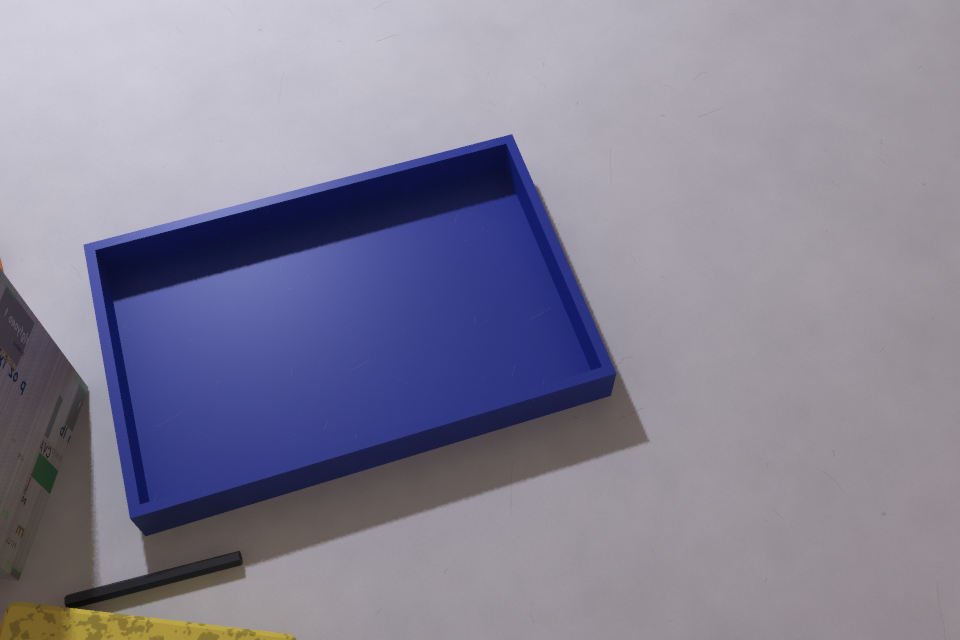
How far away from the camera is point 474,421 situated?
441mm

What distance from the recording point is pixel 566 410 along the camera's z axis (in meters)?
0.46

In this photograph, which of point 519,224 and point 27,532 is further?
point 519,224

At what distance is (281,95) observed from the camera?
55.0cm

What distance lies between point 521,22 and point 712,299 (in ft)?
0.64

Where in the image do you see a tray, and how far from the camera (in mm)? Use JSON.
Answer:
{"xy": [336, 331], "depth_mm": 477}

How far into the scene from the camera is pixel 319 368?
468 mm

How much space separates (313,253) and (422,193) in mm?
61

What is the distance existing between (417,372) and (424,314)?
30mm

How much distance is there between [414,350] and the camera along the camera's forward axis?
47.2 centimetres

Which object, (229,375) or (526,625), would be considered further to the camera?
(229,375)

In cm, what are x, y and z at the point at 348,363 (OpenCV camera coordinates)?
(-5.8, 1.9, 46.9)

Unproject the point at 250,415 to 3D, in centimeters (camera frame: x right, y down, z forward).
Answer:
(-9.9, 4.1, 45.7)

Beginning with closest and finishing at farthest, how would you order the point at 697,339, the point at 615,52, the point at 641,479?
1. the point at 641,479
2. the point at 697,339
3. the point at 615,52

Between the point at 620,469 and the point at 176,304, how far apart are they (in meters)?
0.21

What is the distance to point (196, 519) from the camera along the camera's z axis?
1.428 feet

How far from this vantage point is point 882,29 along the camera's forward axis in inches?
22.53

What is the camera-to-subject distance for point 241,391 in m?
0.46
